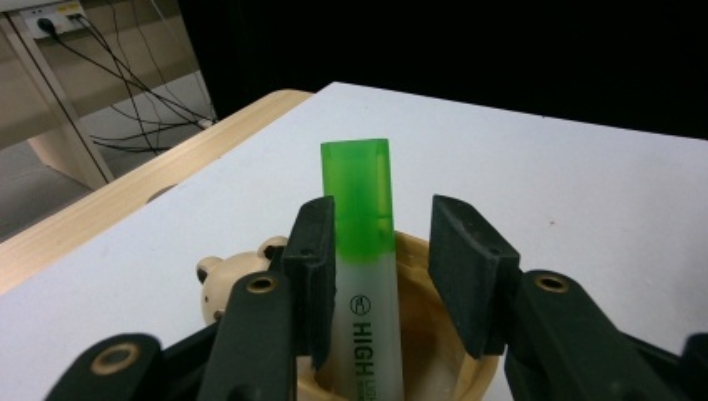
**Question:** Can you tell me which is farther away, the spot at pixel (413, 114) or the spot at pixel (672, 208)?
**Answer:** spot at pixel (413, 114)

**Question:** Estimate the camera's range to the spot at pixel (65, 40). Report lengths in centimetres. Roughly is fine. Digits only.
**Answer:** 121

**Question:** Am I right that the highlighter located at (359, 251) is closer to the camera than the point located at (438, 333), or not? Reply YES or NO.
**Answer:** YES

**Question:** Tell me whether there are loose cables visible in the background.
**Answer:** Yes, there are.

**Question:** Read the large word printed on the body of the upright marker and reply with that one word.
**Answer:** HIGH

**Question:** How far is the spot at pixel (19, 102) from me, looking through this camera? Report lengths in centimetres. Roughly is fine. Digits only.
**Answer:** 119

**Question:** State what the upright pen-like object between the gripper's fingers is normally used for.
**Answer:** Highlighting text

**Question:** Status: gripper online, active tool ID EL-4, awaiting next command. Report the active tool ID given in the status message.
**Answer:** The active tool ID is EL-4.

